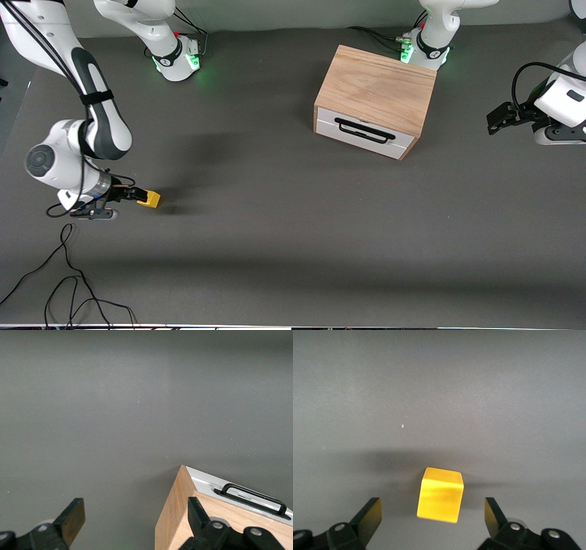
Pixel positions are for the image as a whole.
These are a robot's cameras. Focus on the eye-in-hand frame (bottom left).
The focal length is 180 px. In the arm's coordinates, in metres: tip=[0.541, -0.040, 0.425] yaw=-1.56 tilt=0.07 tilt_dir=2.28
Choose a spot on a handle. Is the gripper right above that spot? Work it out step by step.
Handle: at (259, 495)
Where the gripper would land: (152, 442)
Error right in the picture: about 0.275 m
Error up in the picture: about -0.116 m
Picture right, in the arm's axes = (cos(yaw), sin(yaw)) = (cos(-1.56), sin(-1.56)) = (0.011, -1.000)
Picture up, in the arm's axes = (-sin(yaw), cos(yaw)) = (1.000, 0.011)
Move = error right * picture right + error up * picture up = 0.275 * (0.011, -1.000) + (-0.116) * (1.000, 0.011) = (-0.113, -0.276) m
New position = tip + move = (0.541, -0.040) + (-0.113, -0.276) = (0.428, -0.316) m
Distance to move = sqrt((-0.113)^2 + (-0.276)^2) = 0.298 m
Lined up (within 0.02 m)? 0.298 >= 0.02, so no
